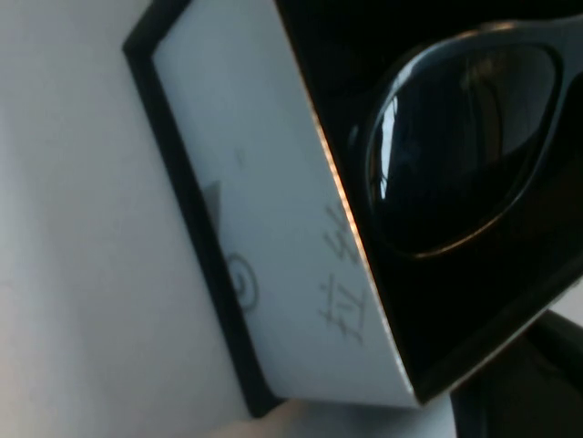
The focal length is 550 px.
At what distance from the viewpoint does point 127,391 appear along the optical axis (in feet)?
0.380

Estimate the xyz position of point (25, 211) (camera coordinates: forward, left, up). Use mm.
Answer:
(113, 53, 3)

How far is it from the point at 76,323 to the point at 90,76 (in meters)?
0.056

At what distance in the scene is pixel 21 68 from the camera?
0.388ft

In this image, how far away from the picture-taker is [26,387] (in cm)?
10.6

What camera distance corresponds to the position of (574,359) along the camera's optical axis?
8.7cm

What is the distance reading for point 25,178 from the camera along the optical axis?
114 millimetres

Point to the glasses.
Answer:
(465, 146)

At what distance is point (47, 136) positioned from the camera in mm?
118

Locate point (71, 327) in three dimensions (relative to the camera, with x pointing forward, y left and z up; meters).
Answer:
(0.113, 0.044, -0.020)

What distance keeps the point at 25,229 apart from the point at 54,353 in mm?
26

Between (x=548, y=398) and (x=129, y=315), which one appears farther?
(x=129, y=315)

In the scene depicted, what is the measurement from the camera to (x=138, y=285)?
4.83 inches

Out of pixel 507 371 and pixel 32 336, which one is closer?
pixel 507 371

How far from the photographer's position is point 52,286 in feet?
0.368

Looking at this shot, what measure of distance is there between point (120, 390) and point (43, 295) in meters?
0.025

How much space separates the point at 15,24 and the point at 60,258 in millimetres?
52
